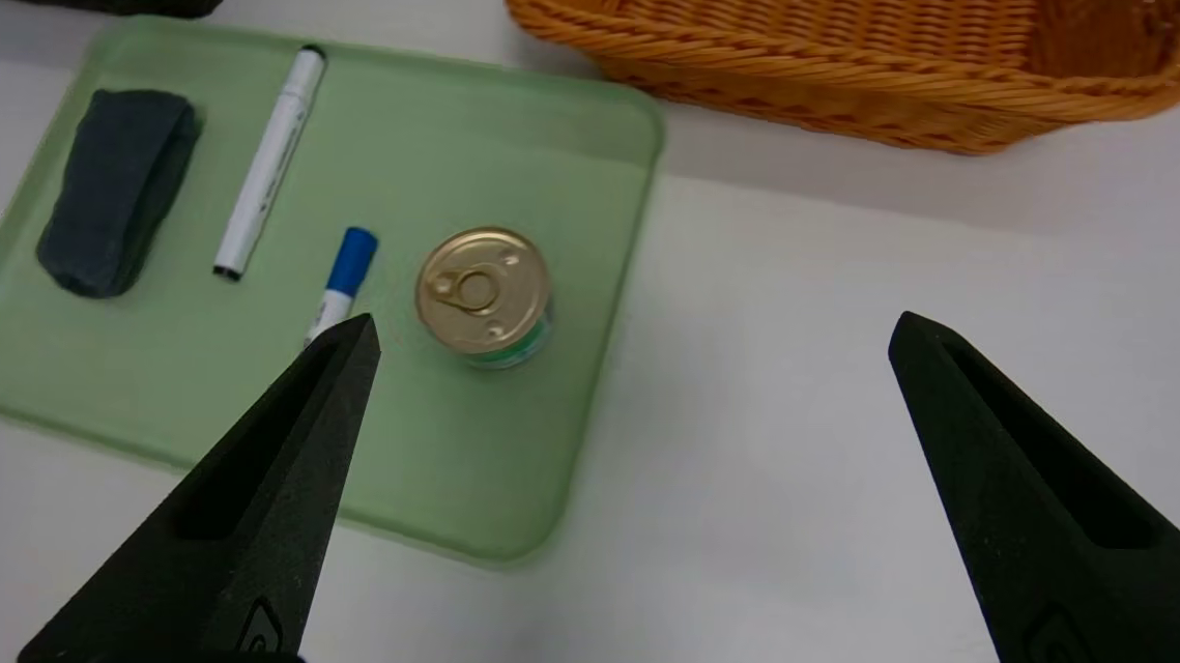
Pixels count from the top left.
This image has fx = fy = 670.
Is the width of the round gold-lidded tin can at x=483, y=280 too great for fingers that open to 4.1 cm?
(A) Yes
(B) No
(A)
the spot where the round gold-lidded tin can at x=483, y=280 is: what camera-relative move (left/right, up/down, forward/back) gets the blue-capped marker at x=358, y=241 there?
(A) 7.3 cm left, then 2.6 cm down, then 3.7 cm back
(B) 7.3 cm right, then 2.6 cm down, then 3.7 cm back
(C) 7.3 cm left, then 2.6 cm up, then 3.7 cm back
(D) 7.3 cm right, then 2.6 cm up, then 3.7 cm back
(B)
